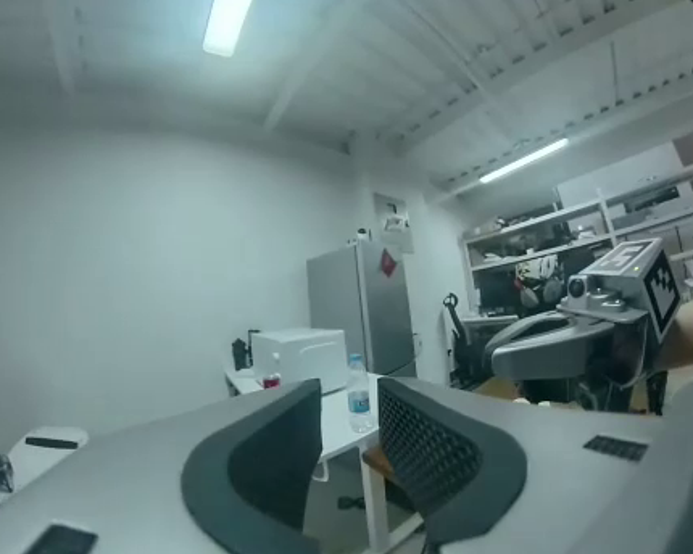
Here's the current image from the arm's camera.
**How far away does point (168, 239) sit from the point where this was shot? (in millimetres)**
1367 mm.

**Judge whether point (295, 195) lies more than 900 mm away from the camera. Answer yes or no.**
Yes.

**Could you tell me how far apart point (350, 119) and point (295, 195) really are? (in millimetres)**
1061 mm.

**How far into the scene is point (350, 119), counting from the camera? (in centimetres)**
220.8 cm.

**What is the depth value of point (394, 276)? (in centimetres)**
169.2 cm.

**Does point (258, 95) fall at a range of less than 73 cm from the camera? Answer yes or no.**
No.

